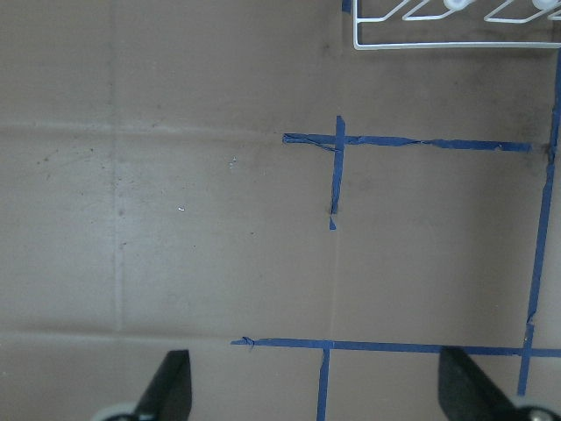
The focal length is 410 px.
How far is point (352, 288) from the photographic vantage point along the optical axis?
18.79 inches

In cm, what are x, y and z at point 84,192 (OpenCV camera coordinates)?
(-22.5, -2.1, 46.4)

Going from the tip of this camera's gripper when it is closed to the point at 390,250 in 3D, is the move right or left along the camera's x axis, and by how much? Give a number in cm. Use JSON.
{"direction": "right", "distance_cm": 11.3}

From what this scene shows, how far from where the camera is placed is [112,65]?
44.5 cm

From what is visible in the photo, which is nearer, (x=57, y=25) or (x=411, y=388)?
(x=57, y=25)

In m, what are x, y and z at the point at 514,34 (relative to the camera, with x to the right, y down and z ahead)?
(0.251, -0.190, 0.438)

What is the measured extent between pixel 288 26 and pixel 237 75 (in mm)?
76

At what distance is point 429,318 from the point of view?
1.581 feet

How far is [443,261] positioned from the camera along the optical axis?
473mm

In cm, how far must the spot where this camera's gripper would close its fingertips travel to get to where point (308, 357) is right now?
35.0

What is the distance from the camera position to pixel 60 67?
1.461 ft

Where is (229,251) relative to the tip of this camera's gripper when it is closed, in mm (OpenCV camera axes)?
(-73, -10, 312)

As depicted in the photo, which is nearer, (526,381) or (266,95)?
(266,95)

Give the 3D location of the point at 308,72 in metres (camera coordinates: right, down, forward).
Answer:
(0.029, -0.151, 0.446)

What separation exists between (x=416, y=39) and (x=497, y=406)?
41.6cm

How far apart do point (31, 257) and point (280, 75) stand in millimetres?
354

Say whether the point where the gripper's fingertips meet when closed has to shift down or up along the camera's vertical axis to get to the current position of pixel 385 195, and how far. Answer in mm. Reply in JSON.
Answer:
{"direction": "up", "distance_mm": 75}

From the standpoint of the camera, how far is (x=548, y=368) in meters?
0.489

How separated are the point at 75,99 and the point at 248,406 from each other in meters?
0.410

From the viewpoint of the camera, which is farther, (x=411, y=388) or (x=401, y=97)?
(x=411, y=388)

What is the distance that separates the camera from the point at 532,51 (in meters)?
0.442

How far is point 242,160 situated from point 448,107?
23.6 cm

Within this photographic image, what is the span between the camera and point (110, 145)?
45.6 centimetres

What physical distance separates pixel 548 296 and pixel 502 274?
62 millimetres

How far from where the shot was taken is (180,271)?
0.475 meters
